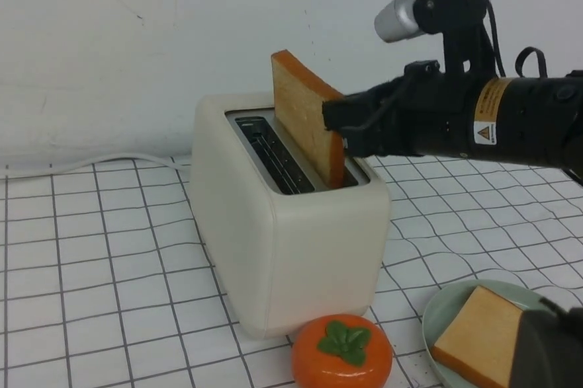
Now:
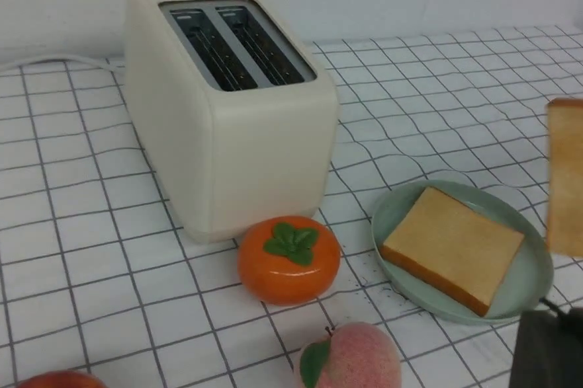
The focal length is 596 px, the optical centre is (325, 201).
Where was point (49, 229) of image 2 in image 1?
[114, 321]
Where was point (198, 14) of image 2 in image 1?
[260, 121]
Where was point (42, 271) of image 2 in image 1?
[106, 363]
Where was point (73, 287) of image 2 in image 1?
[134, 380]
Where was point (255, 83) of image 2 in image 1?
[312, 186]
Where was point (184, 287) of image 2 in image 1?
[239, 383]
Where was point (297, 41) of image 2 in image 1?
hidden
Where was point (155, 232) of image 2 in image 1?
[213, 326]
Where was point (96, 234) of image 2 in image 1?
[157, 328]
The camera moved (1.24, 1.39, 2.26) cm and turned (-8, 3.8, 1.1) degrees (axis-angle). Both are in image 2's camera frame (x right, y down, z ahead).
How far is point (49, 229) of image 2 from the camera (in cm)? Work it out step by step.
Same point in image 1: (114, 321)
Lens distortion: small
With the camera's turn undone = (114, 321) rotated by (8, -3.8, -1.1) degrees = (74, 243)
Parallax in x = 74 − 49 = 25 px
Pixels from centre = 74 − 325 = -251 px
Depth = (focal length × move right − pixels from centre × move ahead) ÷ parallax = (596 × 1.24 − (-251) × 2.26) ÷ 25 = (739.04 − (-567.26)) ÷ 25 = 1306.3 ÷ 25 = 52.3 cm
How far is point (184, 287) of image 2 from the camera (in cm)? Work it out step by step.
Same point in image 1: (239, 383)
Lens distortion: small
With the camera's turn undone = (239, 383) rotated by (8, -3.8, -1.1) degrees = (204, 299)
Parallax in x = 204 − 184 = 20 px
Pixels from centre = 204 − 325 = -121 px
Depth = (focal length × move right − pixels from centre × move ahead) ÷ parallax = (596 × 1.24 − (-121) × 2.26) ÷ 20 = (739.04 − (-273.46)) ÷ 20 = 1012.5 ÷ 20 = 50.6 cm
